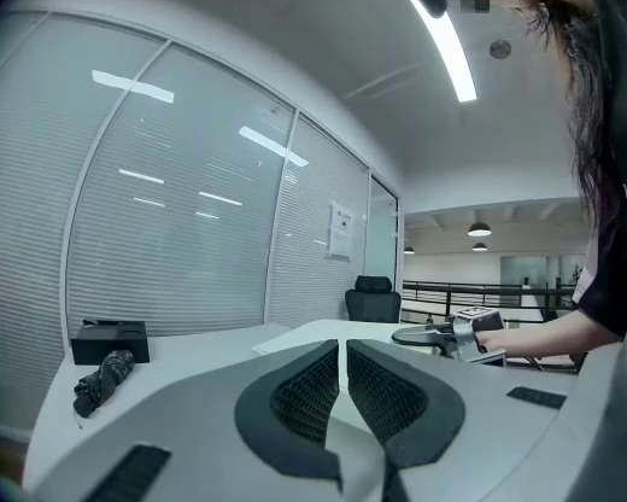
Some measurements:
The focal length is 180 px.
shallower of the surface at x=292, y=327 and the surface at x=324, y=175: surface at x=292, y=327
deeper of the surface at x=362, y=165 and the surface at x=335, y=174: surface at x=362, y=165
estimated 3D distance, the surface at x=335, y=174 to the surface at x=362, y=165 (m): 0.52
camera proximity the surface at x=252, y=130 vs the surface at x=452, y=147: surface at x=252, y=130
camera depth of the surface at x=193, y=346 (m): 0.61
